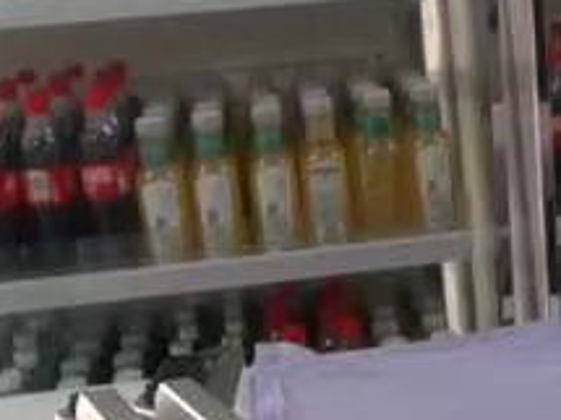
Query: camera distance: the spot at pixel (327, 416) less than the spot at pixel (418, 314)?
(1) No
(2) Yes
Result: 2
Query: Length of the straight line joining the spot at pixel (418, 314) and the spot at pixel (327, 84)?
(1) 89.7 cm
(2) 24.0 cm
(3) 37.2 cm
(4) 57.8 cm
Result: 3
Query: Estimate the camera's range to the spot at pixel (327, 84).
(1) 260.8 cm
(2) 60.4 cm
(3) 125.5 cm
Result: 3
